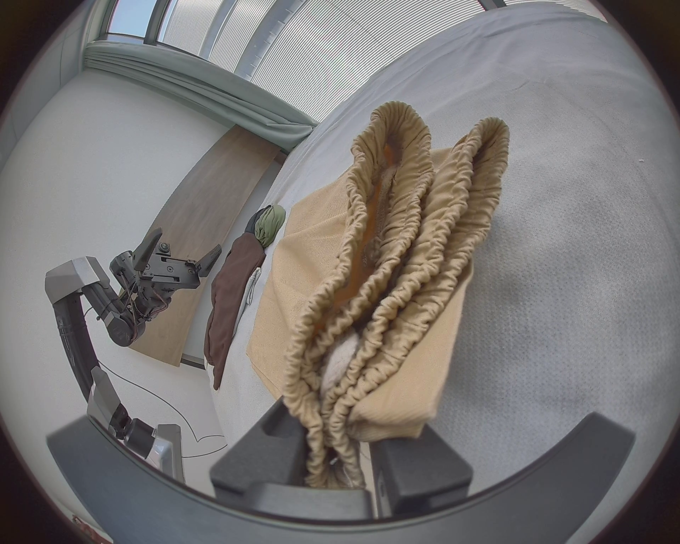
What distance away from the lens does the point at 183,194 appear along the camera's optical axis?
758 millimetres

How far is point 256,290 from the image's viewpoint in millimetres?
376

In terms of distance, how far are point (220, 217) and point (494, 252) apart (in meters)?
1.122

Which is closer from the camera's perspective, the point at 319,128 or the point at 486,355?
the point at 486,355

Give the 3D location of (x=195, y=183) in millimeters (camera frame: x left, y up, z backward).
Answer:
(804, 494, -805)

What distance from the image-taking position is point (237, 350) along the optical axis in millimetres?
321

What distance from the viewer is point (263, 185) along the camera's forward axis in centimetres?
107.5

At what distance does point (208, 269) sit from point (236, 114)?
125.0 centimetres

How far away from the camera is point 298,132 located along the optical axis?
3.286 ft

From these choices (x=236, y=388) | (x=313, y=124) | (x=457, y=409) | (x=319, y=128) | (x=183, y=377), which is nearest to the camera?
(x=457, y=409)

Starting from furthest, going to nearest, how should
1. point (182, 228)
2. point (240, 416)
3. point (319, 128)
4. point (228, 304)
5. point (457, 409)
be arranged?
point (319, 128), point (182, 228), point (228, 304), point (240, 416), point (457, 409)

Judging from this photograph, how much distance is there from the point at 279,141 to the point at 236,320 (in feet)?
4.008

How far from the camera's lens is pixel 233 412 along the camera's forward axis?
0.234 meters

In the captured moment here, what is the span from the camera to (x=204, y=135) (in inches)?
34.58

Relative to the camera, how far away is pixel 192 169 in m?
0.797

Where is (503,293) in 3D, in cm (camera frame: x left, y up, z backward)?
(-7.5, -1.0, -6.6)

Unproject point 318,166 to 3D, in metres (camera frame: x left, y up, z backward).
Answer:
(0.048, 0.248, -0.394)

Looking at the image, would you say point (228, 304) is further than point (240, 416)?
Yes

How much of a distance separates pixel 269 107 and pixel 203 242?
3.024 ft

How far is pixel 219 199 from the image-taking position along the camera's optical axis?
2.893 ft

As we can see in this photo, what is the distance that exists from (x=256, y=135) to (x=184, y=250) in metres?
0.955

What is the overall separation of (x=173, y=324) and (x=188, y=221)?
0.518 metres

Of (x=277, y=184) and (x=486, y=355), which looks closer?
(x=486, y=355)
